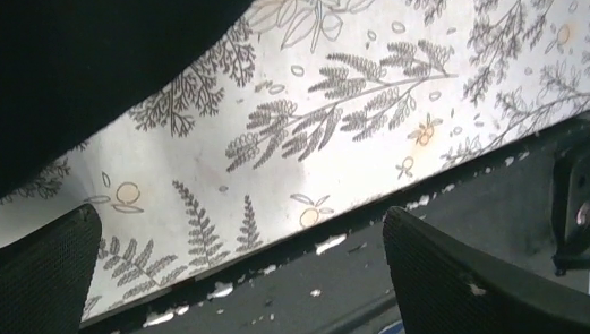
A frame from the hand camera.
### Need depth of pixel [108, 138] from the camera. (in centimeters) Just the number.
14.3

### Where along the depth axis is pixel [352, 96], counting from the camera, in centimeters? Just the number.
18.9

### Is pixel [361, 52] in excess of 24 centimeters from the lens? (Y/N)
N

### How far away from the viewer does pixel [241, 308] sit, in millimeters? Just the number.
187

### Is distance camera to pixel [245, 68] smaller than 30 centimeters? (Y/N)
Y

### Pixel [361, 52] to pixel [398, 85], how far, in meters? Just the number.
0.024

